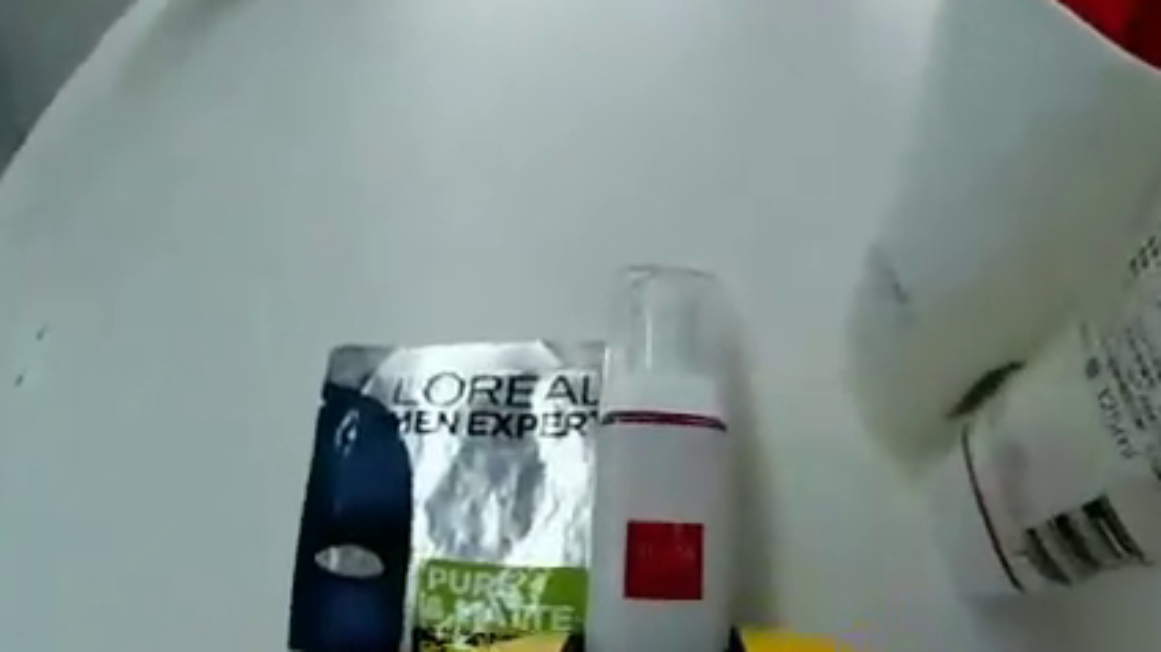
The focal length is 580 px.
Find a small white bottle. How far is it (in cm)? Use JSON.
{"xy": [664, 508], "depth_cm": 11.6}
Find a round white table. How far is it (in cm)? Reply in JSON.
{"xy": [247, 206], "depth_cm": 21.7}
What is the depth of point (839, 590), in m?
0.129
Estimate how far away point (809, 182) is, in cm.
18.2
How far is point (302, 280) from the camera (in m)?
0.190
